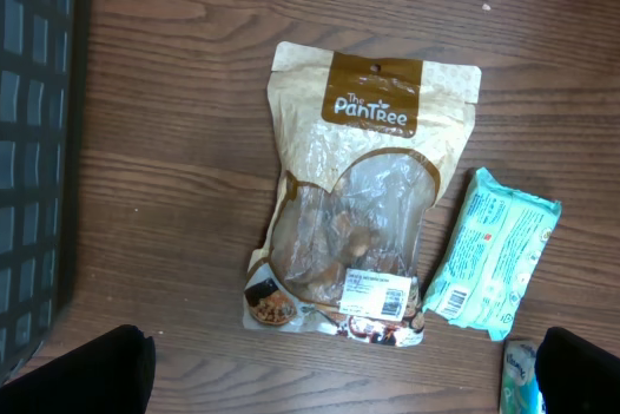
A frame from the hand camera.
If I put my fingers on the right side of the teal packet at x=508, y=218, from the camera's view, are they between the teal packet at x=508, y=218 and the beige Pantree snack pouch?
no
If a bug swapped left and right in a detector, which object would it wrongly call the left one, the teal packet at x=508, y=218 or the beige Pantree snack pouch?
the teal packet
Trimming the image from the top edge downward, which of the beige Pantree snack pouch or the teal packet at x=508, y=218 stays visible longer?
the teal packet
